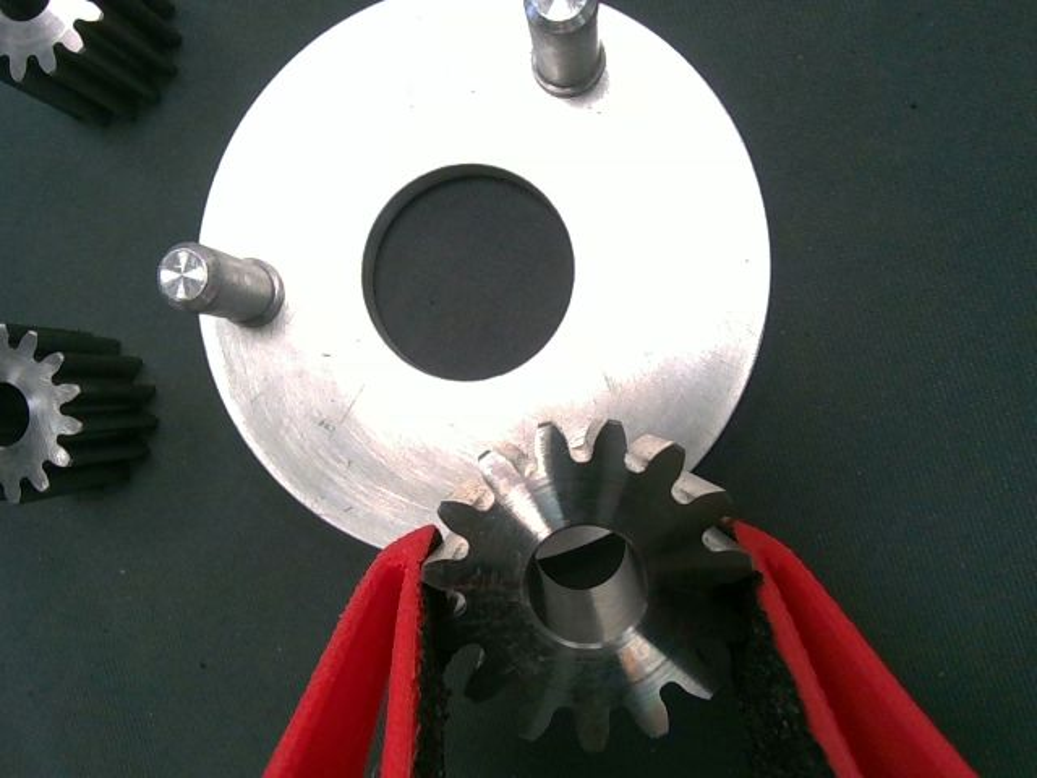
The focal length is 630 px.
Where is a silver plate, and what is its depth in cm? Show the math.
Location: (418, 88)
Edges: (203, 320), (754, 177)
Apparent size = sqrt((754 - 203)^2 + (320 - 177)^2) = 569 px
Actual size: about 13.1 cm
Distance from the camera = focal length * actual size / apparent size = 630 * 13.1 / 569 = 14.5 cm
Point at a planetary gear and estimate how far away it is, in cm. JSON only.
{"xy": [88, 57], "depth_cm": 14.0}
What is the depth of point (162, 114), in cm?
15.7
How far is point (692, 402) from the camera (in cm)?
13.6
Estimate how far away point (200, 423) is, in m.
0.156
